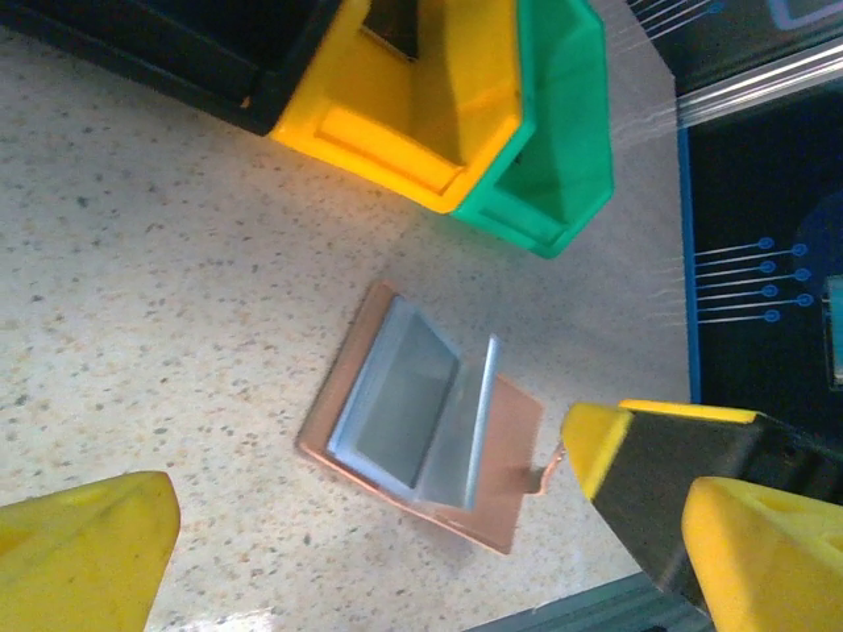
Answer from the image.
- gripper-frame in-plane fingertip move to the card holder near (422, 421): left by 0.4 cm, then down by 11.5 cm
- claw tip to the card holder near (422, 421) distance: 20.2 cm
